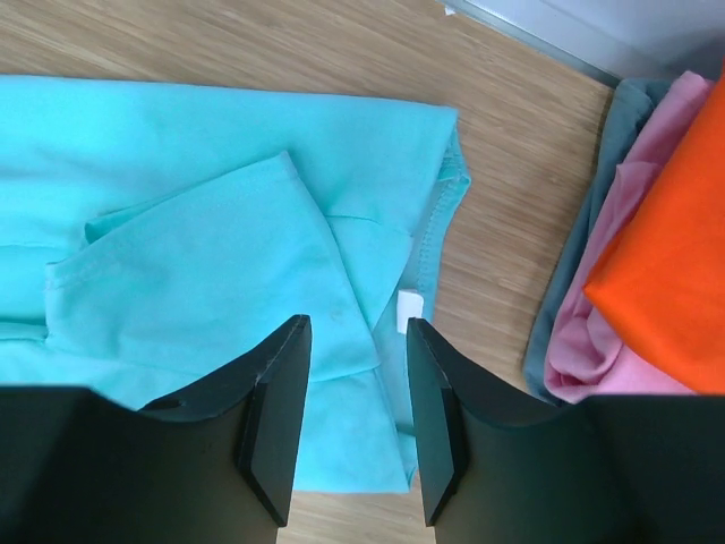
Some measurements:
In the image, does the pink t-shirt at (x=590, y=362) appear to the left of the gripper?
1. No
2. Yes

1

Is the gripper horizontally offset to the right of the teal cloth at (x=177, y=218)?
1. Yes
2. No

1

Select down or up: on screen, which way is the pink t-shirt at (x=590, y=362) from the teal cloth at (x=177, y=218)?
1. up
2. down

2

